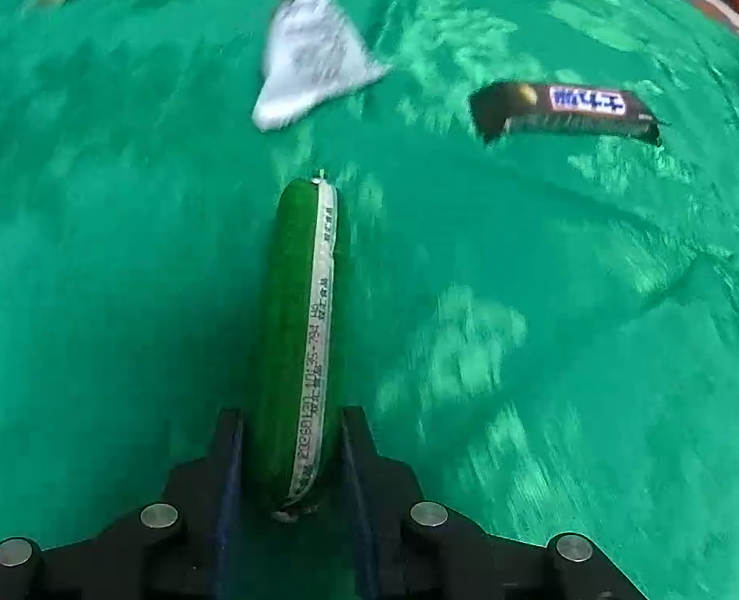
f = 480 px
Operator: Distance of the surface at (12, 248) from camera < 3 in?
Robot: no
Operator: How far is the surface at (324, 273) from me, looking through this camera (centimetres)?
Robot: ~11.8 cm
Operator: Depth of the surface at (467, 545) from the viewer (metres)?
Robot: ~0.070 m
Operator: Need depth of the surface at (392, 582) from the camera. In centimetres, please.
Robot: ~6.6 cm
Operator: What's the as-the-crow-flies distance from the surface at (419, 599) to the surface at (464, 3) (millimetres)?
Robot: ~282 mm
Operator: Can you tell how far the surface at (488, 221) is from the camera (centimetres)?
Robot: ~16.7 cm
